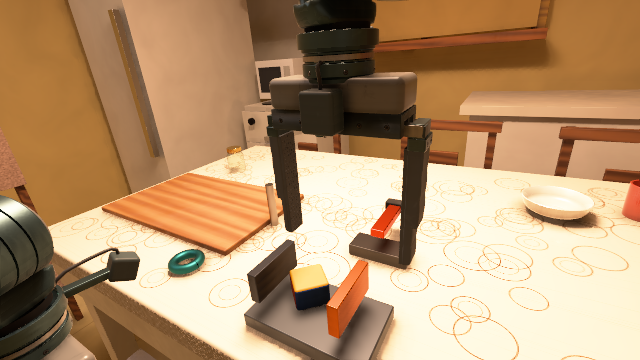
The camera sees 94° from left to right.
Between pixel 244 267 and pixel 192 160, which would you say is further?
pixel 192 160

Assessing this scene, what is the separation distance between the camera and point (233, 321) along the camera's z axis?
1.720 ft

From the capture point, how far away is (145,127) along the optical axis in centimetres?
198.0

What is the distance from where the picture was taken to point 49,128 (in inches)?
82.16

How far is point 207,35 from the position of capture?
2236 millimetres

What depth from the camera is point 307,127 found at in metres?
0.251

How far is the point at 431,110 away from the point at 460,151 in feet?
1.431

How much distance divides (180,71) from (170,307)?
195.1 cm

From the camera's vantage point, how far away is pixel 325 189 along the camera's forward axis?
1028 mm

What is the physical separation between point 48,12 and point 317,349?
276.2 centimetres

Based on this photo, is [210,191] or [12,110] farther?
[12,110]

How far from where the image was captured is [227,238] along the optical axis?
745mm

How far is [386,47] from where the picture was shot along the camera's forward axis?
7.443 feet

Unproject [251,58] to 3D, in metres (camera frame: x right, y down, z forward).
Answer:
(-0.607, -1.076, 2.648)

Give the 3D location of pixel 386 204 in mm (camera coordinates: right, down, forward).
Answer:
(162, 60, 727)

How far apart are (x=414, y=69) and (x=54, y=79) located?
8.866 ft

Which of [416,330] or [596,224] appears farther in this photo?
[596,224]

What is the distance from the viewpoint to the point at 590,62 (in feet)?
6.511

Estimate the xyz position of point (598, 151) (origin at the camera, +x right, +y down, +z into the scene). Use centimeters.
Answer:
(133.2, -13.6, 142.9)

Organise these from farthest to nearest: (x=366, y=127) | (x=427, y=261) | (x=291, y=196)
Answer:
(x=427, y=261) → (x=291, y=196) → (x=366, y=127)

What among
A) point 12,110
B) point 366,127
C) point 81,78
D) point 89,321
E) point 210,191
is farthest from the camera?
point 81,78

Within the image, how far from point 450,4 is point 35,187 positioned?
3182 millimetres

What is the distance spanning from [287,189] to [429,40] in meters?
2.184
